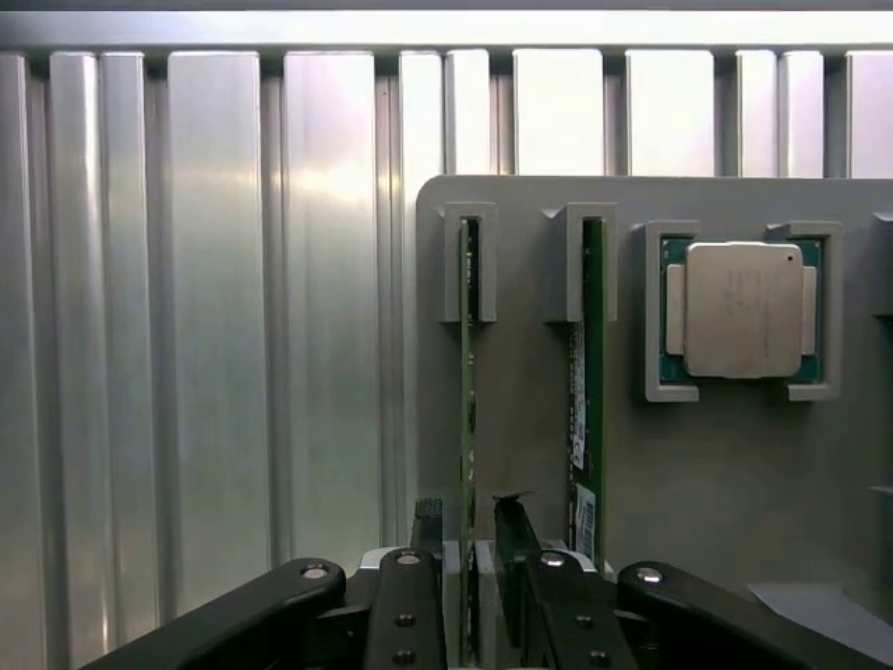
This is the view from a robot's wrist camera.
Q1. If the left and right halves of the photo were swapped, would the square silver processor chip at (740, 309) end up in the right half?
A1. no

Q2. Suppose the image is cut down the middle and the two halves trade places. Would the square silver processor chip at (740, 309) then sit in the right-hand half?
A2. no

